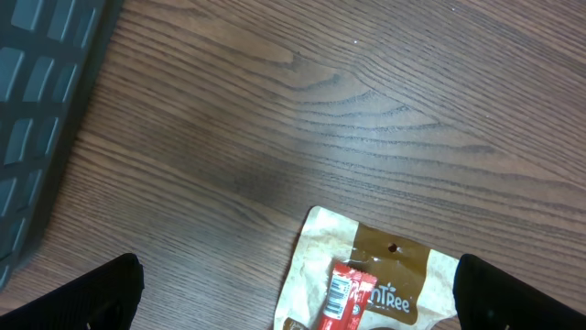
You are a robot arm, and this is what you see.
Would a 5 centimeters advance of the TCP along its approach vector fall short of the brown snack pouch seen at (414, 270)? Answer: Yes.
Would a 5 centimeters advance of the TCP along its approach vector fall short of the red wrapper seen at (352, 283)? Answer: Yes.
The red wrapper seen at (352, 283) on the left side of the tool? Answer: No.
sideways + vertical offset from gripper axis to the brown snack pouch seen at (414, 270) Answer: It's 104 millimeters right and 122 millimeters down.
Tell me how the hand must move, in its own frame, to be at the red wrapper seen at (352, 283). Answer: It's 46 millimeters right, 111 millimeters down and 96 millimeters forward.
